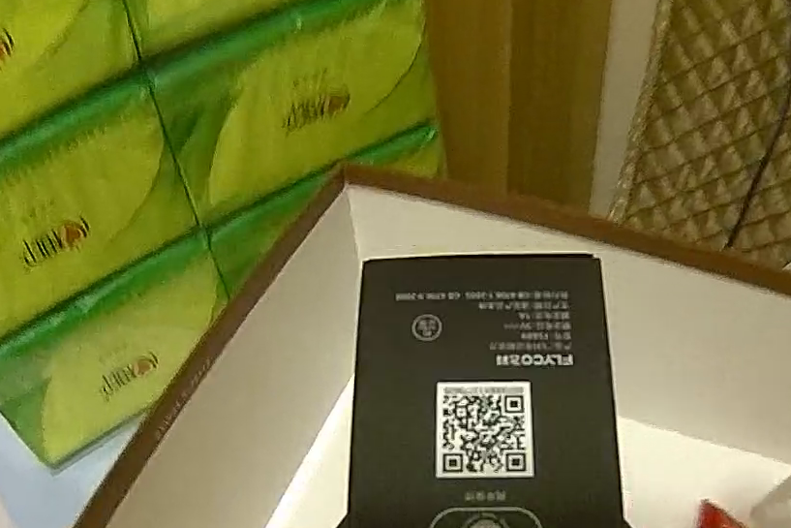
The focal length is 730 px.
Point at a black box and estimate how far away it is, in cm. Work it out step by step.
Pixel: (485, 494)
Opposite edges: (349, 481), (620, 481)
Size in pixels = 620 − 349 = 271 px
Real size ≈ 4.2 cm
Depth = focal length × real size / size in pixels = 730 × 4.2 / 271 = 11.3 cm
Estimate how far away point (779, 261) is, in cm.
73.2
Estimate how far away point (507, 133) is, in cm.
70.6
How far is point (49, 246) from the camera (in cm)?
26.4
